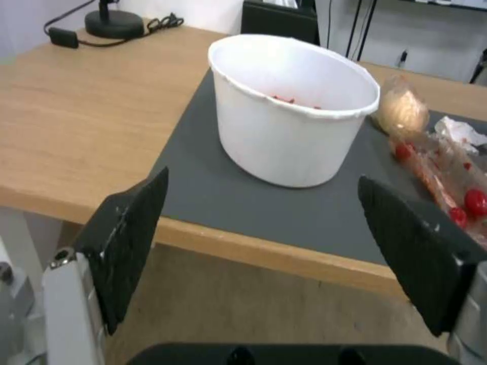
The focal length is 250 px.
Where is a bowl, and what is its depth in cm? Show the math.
Location: (293, 145)
Opposite edges: (215, 89), (356, 134)
Apparent size = √((356 − 215)² + (134 − 89)²) = 148 px
Real size ≈ 17.8 cm
Depth = focal length × real size ÷ apparent size = 250 × 17.8 ÷ 148 = 30.1 cm
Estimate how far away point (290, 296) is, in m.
1.094
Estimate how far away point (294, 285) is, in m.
1.129
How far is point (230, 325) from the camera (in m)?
0.988
